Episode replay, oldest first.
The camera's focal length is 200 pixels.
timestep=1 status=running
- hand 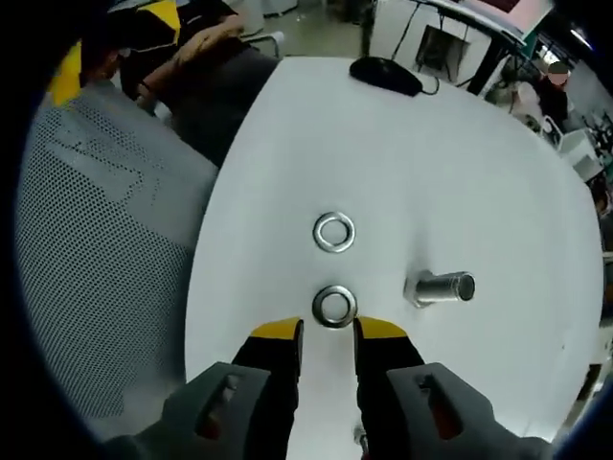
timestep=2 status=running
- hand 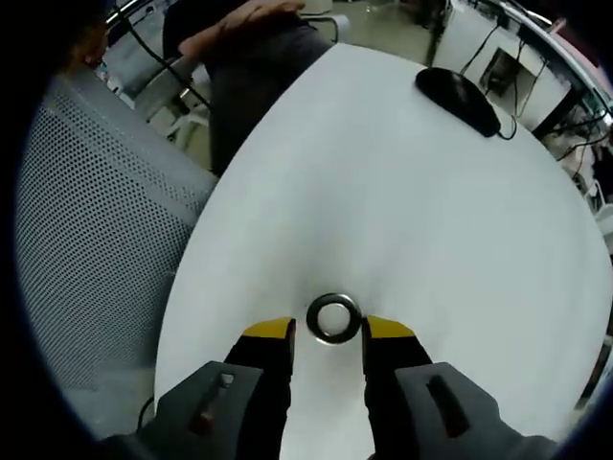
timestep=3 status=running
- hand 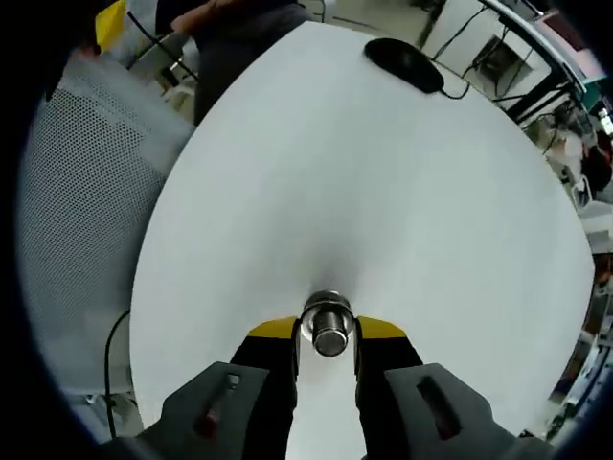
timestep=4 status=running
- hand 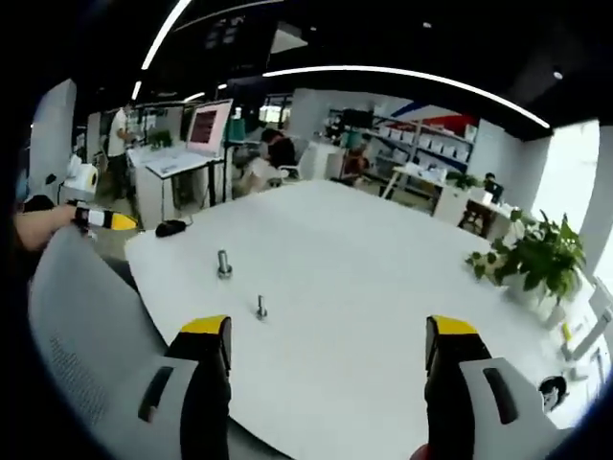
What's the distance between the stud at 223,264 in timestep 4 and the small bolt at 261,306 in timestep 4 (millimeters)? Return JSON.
{"result_mm": 139}
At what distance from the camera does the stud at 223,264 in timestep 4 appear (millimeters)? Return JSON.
{"result_mm": 412}
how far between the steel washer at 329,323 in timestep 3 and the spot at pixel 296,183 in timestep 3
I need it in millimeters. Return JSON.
{"result_mm": 119}
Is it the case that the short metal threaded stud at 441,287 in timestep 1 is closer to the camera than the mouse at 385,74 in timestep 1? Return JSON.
{"result": true}
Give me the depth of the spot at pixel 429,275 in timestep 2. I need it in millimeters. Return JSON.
{"result_mm": 129}
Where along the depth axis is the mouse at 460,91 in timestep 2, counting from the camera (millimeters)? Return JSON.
{"result_mm": 138}
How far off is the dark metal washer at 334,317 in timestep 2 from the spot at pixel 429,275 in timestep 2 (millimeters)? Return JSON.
{"result_mm": 74}
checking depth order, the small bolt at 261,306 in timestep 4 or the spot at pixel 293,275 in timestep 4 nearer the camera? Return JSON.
{"result": "small bolt at 261,306 in timestep 4"}
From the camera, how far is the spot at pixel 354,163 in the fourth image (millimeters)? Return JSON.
{"result_mm": 4516}
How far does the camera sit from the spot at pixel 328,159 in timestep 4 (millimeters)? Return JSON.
{"result_mm": 4170}
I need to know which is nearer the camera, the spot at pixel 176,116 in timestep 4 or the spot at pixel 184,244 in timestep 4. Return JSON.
{"result": "spot at pixel 184,244 in timestep 4"}
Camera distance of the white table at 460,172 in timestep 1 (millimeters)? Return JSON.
{"result_mm": 193}
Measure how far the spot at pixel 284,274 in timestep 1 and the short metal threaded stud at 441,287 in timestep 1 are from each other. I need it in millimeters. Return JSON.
{"result_mm": 122}
